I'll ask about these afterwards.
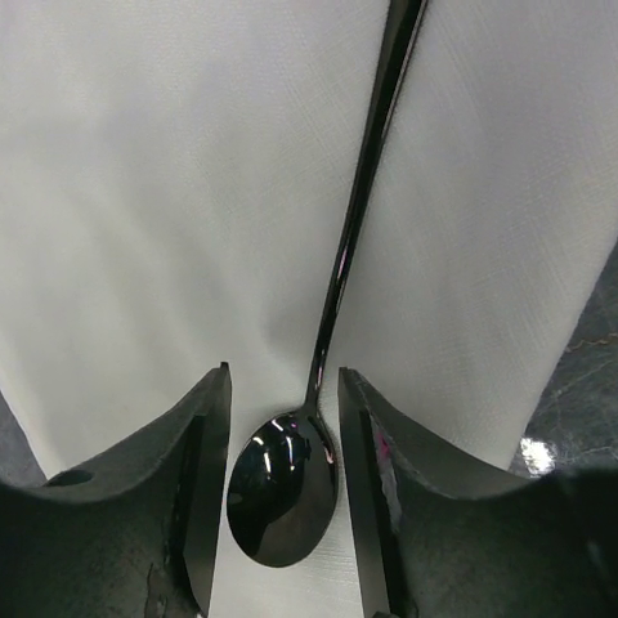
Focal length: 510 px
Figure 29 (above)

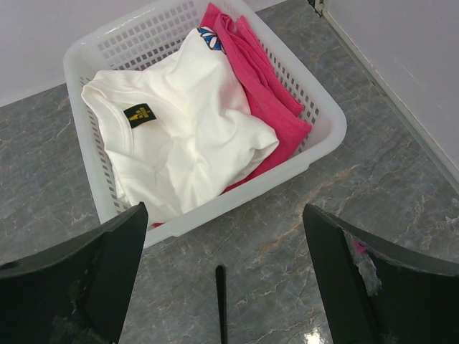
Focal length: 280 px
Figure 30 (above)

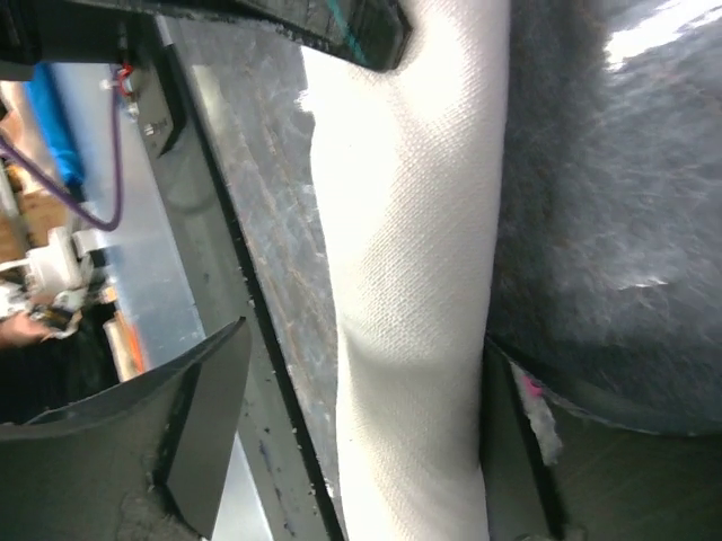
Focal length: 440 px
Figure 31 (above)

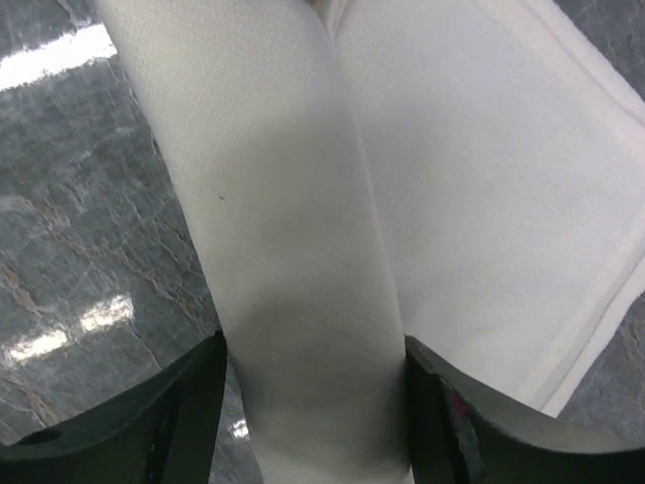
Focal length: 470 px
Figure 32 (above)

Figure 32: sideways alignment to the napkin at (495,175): right by 63mm
